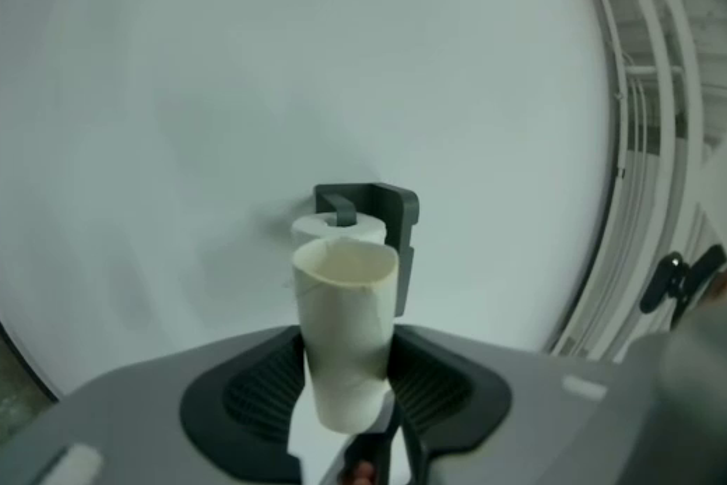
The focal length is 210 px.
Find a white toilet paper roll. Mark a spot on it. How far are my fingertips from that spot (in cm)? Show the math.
Where the fingertips would meet: pixel (352, 318), depth ≈ 11.0 cm
White toilet paper roll: pixel (311, 228), depth ≈ 19.9 cm
Forward = object depth − fingertip depth = 19.9 − 11.0 = 8.9 cm
Right of the fingertips ≈ -3.4 cm
Down from the fingertips ≈ -4.7 cm
Total distance = √(forward² + right² + down²) = √(8.9² + (-3.4)² + (-4.7)²) = 10.6 cm
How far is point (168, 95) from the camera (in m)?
0.195
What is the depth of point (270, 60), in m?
0.216
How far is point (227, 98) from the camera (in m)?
0.216
